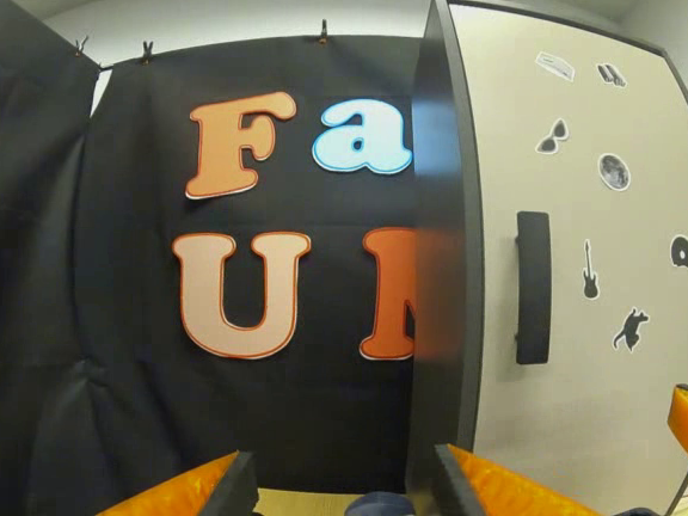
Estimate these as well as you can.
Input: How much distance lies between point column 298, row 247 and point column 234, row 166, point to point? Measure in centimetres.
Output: About 27.6 cm
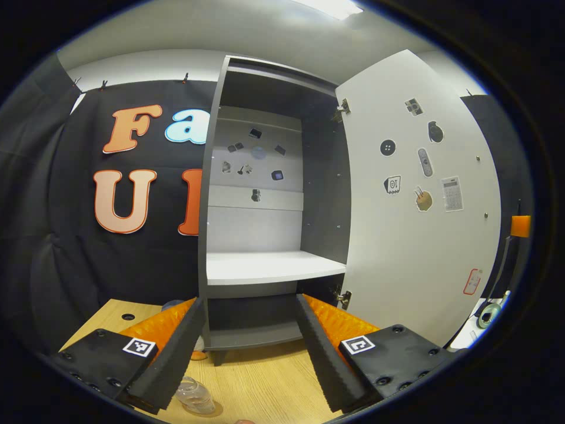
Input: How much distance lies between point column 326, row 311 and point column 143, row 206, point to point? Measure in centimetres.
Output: About 75.0 cm
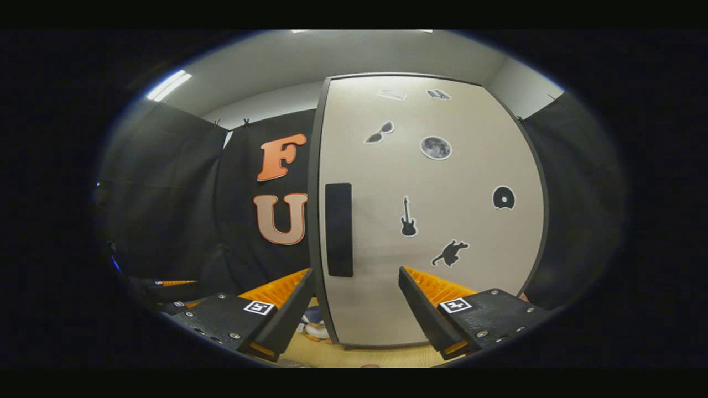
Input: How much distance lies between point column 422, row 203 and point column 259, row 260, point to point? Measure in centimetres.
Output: About 92.0 cm
